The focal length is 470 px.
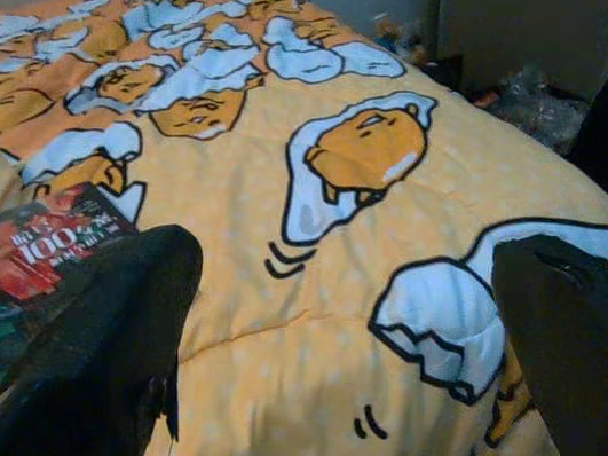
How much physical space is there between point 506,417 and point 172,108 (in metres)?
0.50

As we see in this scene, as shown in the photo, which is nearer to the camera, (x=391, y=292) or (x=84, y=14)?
(x=391, y=292)

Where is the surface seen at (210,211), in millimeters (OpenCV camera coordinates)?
(-85, -14, 429)

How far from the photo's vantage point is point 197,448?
293 mm

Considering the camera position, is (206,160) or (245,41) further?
(245,41)

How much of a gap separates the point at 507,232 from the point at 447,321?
9.6cm

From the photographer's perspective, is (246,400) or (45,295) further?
(45,295)

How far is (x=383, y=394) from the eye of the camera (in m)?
0.32

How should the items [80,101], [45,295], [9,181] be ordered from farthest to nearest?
[80,101]
[9,181]
[45,295]

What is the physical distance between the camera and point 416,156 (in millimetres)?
452

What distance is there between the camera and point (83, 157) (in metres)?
0.53

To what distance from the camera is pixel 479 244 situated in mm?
370

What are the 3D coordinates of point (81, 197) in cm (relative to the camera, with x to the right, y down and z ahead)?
(-21.5, -2.9, 45.7)

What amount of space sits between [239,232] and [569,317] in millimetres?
343

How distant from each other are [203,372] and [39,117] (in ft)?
1.62

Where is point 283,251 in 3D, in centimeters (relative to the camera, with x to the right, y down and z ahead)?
(-1.7, 2.0, 38.6)

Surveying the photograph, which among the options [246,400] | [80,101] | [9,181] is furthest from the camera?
[80,101]

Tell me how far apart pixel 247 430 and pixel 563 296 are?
0.852ft

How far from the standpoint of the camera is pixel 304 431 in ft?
1.01

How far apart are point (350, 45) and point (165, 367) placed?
68.6 centimetres

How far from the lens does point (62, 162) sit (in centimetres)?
53.1

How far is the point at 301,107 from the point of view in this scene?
553 mm

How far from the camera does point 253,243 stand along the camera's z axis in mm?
394
